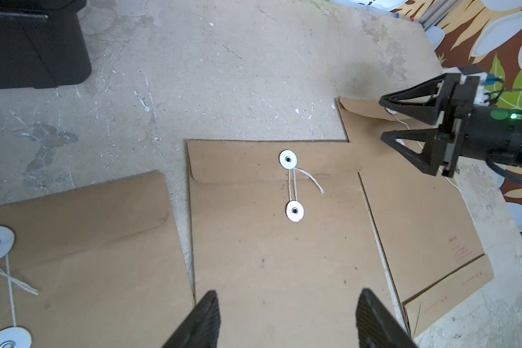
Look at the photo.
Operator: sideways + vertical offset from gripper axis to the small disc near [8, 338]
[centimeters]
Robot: Left 19.9 cm and down 8.7 cm.
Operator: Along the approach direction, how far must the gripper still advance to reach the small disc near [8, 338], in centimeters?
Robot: 3.7 cm.
